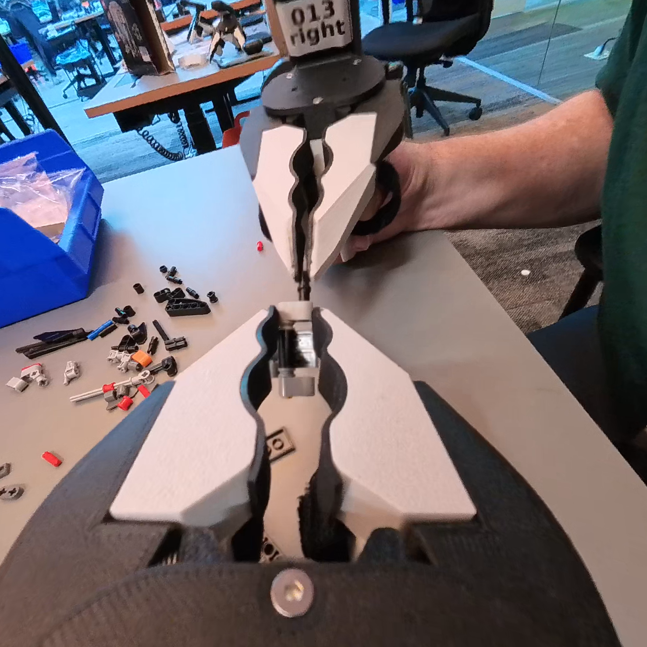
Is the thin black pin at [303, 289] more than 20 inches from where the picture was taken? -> Nope
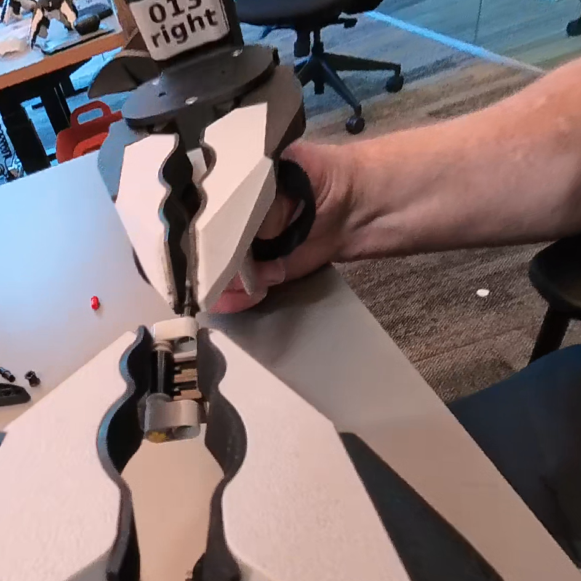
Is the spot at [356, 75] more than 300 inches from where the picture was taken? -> Nope
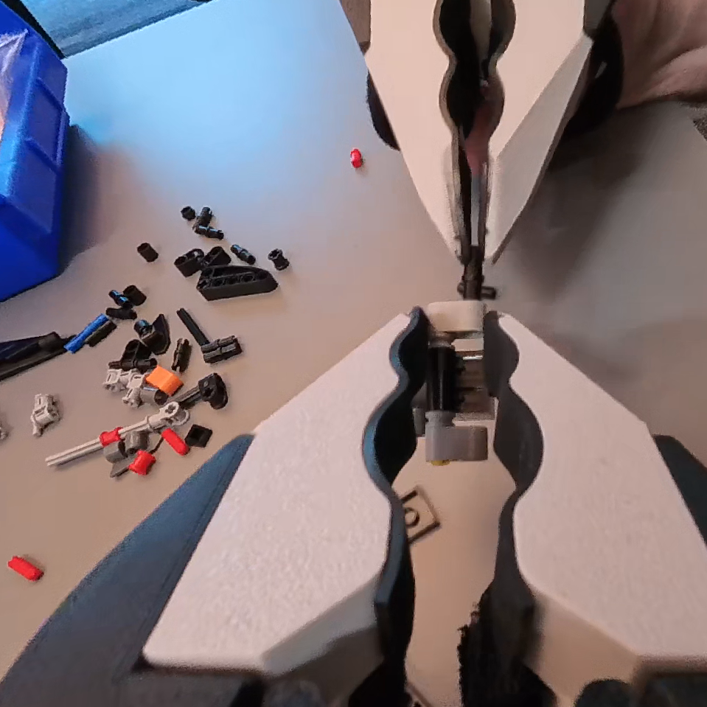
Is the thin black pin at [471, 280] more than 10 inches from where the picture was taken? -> Nope
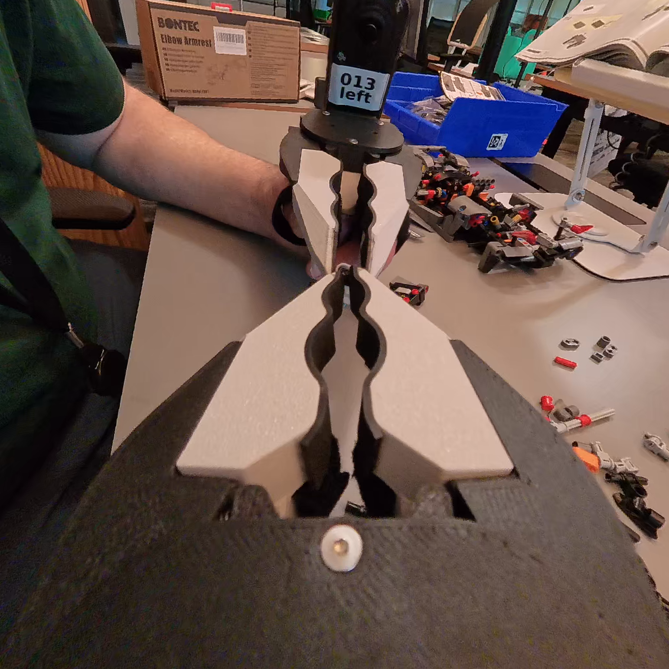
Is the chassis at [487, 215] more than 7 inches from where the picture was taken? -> Yep
